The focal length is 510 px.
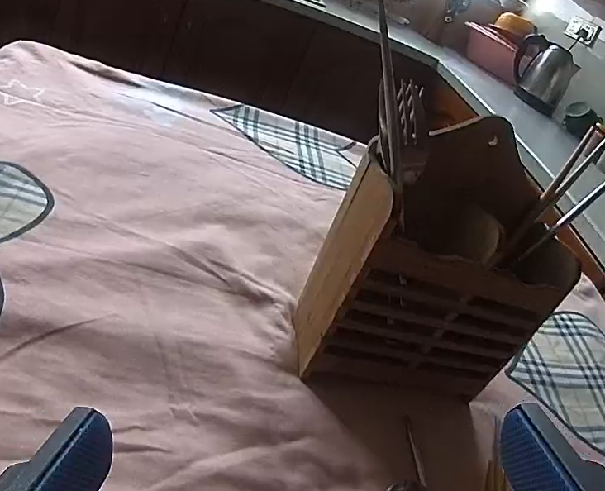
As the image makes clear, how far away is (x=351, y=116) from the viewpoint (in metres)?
1.43

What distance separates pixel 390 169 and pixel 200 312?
0.15 meters

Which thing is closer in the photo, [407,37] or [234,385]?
[234,385]

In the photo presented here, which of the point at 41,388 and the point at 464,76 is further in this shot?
the point at 464,76

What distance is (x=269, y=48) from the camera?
1.30 meters

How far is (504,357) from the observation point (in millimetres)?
330

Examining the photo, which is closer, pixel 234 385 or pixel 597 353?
pixel 234 385

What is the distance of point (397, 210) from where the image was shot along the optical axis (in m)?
0.25

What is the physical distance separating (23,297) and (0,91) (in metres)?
0.29

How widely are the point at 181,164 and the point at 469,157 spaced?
263 mm

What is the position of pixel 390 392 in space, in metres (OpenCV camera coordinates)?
(0.059, 0.099, 0.331)

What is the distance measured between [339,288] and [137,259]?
0.14 m

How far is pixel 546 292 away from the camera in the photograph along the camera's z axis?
0.29 metres

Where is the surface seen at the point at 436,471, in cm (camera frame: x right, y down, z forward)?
(8.4, 14.0, 28.9)

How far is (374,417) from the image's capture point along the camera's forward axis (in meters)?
0.31

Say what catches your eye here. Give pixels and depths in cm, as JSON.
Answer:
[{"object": "wooden utensil holder", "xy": [428, 270], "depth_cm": 27.2}]

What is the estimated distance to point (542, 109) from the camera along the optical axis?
1.43 metres

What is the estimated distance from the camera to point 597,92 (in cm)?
140.3
